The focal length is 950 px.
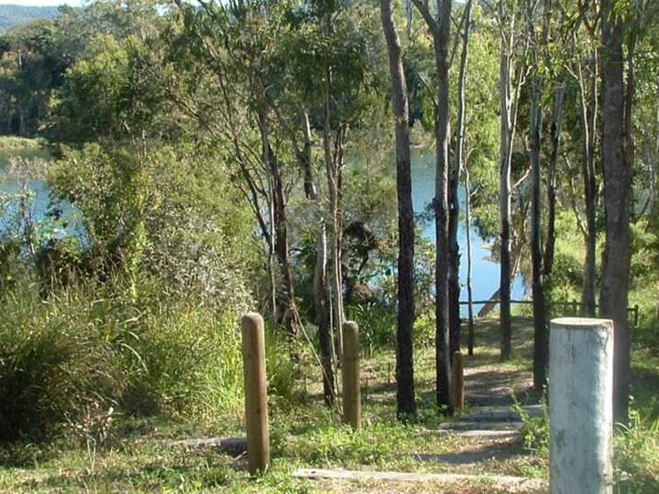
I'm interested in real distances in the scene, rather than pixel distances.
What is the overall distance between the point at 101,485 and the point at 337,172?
1252cm

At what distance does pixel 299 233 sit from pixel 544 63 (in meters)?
11.0

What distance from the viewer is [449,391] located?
45.3 feet

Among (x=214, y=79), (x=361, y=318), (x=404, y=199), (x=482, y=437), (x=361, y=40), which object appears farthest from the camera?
(x=361, y=318)

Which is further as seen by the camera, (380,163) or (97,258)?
(380,163)

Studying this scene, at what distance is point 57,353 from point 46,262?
22.6ft

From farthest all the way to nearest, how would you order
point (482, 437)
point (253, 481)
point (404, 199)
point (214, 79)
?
1. point (214, 79)
2. point (404, 199)
3. point (482, 437)
4. point (253, 481)

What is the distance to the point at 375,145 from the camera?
24.0m

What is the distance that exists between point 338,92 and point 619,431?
931 centimetres

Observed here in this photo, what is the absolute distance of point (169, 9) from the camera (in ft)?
63.0

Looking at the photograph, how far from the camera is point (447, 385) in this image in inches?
541

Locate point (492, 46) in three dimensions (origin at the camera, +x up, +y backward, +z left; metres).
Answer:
(5.94, -27.86, -4.82)

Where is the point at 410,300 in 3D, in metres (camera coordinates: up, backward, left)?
(-0.72, -12.73, -1.09)

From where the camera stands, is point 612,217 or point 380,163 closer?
point 612,217

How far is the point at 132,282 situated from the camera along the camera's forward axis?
37.8 feet

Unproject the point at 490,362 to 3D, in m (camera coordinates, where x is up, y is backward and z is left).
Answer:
(-2.80, -22.92, -3.92)

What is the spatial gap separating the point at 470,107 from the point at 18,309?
897 inches

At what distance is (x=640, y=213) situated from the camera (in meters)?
29.0

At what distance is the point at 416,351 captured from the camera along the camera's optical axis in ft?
79.3

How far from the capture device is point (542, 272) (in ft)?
75.8

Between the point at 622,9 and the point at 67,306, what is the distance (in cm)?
568

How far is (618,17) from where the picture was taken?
9367 millimetres

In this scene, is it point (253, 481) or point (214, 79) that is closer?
point (253, 481)
